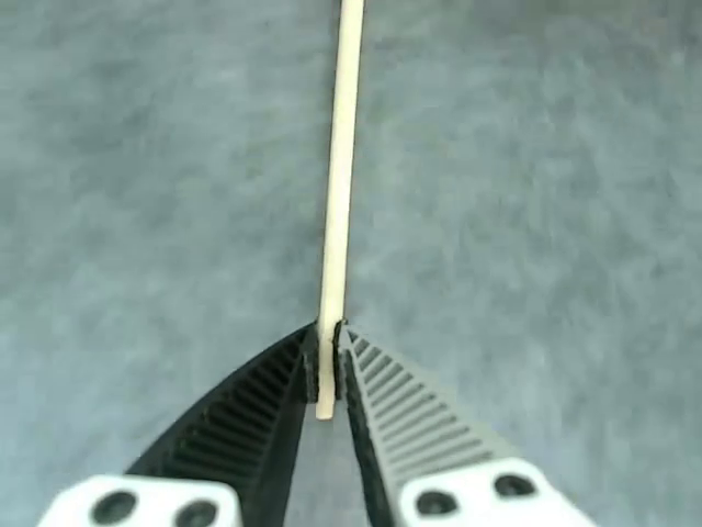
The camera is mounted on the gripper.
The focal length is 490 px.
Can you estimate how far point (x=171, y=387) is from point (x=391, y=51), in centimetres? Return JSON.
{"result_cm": 11}
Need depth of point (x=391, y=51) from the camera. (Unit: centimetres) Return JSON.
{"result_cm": 13}
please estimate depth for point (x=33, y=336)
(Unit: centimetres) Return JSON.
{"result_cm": 14}
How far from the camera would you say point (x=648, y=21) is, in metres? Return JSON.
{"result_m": 0.13}
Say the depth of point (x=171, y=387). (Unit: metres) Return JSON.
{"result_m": 0.13}
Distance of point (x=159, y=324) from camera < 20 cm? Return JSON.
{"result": true}
